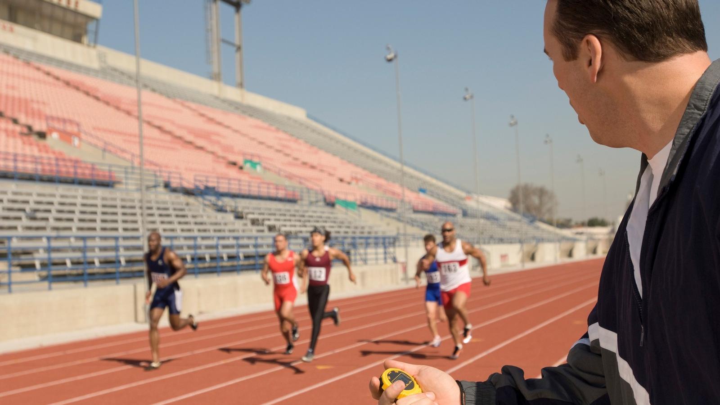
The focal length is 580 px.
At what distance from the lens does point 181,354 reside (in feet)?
32.2

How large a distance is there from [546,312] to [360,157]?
35.0 meters

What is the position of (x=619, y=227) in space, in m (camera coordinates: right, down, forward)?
(0.56, 0.05, 1.25)

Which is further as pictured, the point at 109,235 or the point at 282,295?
the point at 109,235

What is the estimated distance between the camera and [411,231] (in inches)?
1271

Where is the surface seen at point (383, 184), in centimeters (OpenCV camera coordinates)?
(171, -132, 4191)

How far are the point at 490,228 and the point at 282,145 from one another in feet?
53.5

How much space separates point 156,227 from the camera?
17016 millimetres

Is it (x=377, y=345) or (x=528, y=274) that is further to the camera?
(x=528, y=274)

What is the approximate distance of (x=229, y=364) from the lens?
8922mm

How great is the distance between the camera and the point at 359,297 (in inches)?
725

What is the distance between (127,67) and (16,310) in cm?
3387

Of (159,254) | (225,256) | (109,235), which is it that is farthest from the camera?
(225,256)

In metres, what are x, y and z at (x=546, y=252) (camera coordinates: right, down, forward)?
(13.75, 3.66, 42.66)

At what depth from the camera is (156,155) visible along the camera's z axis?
26.5 meters

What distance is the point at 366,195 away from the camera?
119 feet

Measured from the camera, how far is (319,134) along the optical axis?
51.3 meters

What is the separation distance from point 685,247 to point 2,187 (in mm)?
18777

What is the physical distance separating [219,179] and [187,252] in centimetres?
1044

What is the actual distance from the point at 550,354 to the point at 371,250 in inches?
644

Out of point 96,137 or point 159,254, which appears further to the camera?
point 96,137

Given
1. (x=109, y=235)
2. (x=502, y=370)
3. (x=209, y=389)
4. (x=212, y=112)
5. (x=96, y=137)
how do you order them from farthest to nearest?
(x=212, y=112), (x=96, y=137), (x=109, y=235), (x=209, y=389), (x=502, y=370)

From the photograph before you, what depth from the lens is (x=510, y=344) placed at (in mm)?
10062
